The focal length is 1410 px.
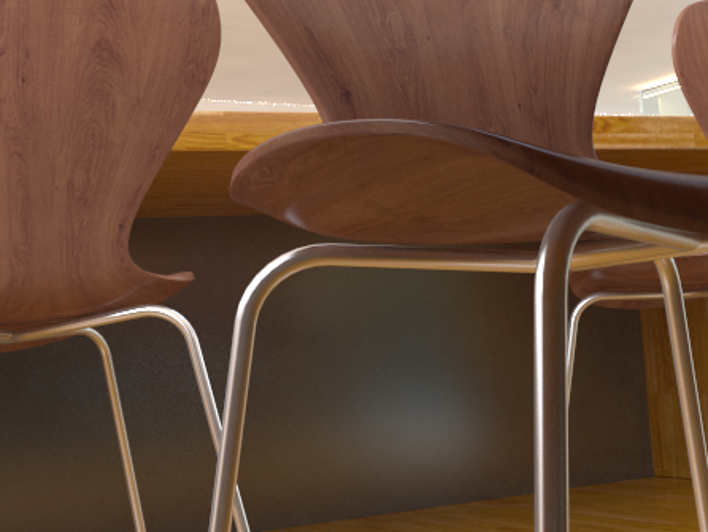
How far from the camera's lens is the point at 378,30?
83 centimetres

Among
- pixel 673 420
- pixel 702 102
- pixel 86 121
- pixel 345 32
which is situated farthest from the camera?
pixel 673 420

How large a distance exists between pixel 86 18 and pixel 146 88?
9 cm

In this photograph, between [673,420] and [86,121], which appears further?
[673,420]

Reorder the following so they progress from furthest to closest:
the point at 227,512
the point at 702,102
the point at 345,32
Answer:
the point at 702,102, the point at 345,32, the point at 227,512

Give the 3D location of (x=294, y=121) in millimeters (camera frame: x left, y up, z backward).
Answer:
(74, 180, -1755)

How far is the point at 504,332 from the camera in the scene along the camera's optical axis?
2.73 meters

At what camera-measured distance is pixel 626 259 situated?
69 centimetres

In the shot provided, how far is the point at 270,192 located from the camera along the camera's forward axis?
26.4 inches

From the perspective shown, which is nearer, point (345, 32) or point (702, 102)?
point (345, 32)

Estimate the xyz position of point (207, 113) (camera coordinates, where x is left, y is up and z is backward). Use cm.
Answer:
(18, 18, -170)

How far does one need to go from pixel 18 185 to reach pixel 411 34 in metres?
0.59

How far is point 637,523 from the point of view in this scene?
220cm

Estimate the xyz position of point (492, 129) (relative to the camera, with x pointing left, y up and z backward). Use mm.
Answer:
(-84, 83, -851)

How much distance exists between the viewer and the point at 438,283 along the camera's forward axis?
8.76 ft

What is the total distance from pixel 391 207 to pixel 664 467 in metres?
2.32

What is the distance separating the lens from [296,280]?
2.54 m

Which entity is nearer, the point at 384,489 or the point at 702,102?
the point at 702,102

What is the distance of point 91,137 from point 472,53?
1.90ft

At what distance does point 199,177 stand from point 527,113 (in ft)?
3.67

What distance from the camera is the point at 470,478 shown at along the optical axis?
2666 millimetres

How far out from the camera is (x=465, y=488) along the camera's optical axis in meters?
2.66

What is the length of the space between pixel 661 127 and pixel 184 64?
87 cm
